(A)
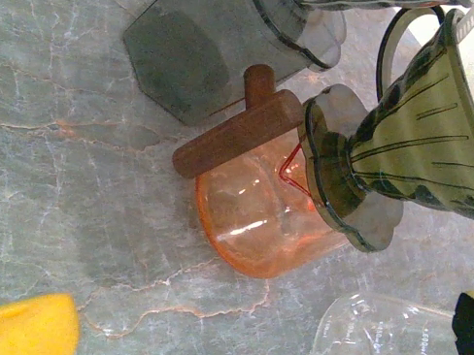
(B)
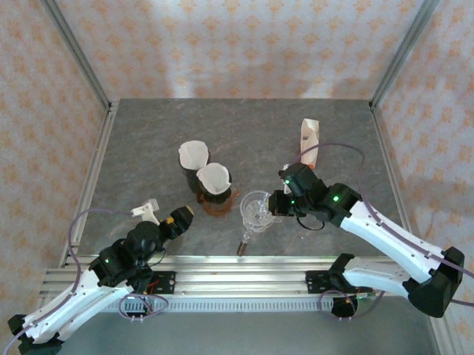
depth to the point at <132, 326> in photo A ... 19.5 cm
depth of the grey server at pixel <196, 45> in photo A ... 20.2 cm
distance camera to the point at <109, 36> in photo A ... 23.2 cm
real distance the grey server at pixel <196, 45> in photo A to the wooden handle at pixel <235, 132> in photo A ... 5.2 cm
